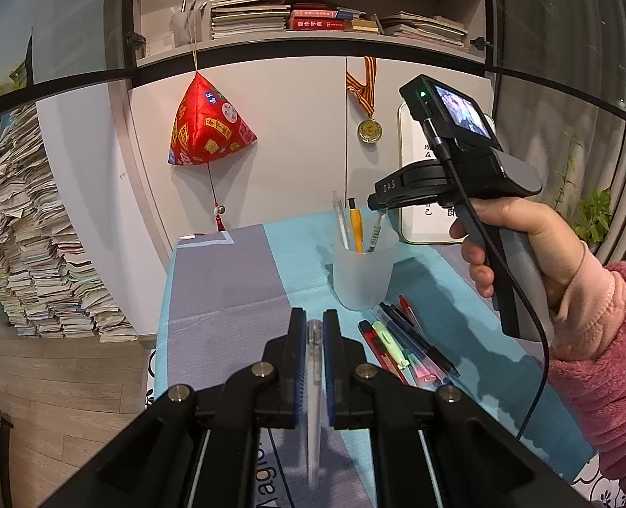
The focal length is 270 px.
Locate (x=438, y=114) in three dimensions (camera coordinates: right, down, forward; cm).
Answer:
(8.9, -9.8, 15.8)

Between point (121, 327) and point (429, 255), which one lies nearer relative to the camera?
point (429, 255)

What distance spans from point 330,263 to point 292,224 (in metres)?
0.129

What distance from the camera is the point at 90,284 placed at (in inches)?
28.07

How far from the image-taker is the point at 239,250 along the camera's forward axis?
44.1 cm

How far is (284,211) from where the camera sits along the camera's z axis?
2.410ft

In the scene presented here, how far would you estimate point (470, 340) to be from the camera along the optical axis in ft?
0.923

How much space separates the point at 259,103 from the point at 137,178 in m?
0.347

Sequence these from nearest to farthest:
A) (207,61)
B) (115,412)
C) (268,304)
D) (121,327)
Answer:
(268,304), (207,61), (115,412), (121,327)

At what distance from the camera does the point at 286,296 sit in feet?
1.177

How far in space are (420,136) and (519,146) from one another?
2.085ft

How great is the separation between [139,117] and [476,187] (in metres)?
0.665

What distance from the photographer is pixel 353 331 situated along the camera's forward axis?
12.24 inches

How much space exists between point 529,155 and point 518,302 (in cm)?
83.9

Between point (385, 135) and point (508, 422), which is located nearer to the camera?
point (508, 422)

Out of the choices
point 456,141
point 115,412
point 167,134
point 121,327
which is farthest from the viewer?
point 121,327

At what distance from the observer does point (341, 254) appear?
0.960 ft

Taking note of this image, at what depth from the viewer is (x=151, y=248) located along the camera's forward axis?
62.1 centimetres

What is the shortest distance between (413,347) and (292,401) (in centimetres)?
24.6

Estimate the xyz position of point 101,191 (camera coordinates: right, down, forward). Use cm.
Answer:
(-50.8, -14.7, 49.0)

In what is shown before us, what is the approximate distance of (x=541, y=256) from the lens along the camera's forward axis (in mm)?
132

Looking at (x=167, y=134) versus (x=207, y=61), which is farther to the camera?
(x=167, y=134)

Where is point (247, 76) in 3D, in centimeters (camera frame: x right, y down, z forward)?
(-14.7, -39.4, 49.6)
